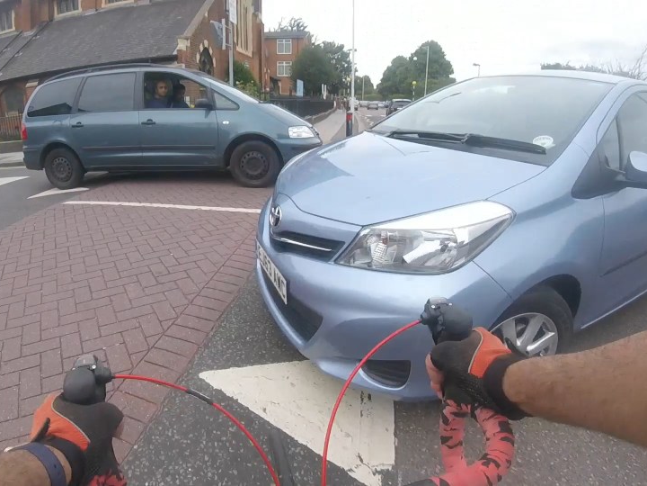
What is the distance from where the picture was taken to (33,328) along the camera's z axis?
10.0 ft

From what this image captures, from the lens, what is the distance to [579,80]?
10.8 ft

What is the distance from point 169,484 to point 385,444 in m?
0.96

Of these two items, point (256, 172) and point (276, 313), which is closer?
point (276, 313)

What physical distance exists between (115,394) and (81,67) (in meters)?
23.8

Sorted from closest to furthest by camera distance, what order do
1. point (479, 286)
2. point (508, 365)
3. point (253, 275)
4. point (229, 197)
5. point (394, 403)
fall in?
point (508, 365) < point (479, 286) < point (394, 403) < point (253, 275) < point (229, 197)

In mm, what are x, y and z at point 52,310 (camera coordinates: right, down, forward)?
(-1957, 490, 3272)

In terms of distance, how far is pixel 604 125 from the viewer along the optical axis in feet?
8.98

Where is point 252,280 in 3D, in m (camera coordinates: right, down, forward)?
(-0.57, 0.30, 3.75)

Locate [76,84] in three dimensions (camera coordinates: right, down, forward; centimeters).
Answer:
(-395, -254, 730)

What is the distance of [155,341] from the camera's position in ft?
9.52

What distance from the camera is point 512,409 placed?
1.29m

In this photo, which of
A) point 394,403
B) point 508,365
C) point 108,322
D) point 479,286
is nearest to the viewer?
point 508,365

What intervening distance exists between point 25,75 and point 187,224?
24.7 m

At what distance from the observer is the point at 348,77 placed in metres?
67.8

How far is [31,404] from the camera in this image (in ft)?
7.66

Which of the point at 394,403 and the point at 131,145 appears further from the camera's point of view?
the point at 131,145

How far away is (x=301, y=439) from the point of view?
7.15 ft

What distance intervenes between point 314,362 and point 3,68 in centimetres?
3134

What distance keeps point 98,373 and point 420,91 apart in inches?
3217

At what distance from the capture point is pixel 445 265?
2.09 meters

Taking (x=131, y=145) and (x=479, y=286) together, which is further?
(x=131, y=145)

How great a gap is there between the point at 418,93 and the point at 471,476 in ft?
263
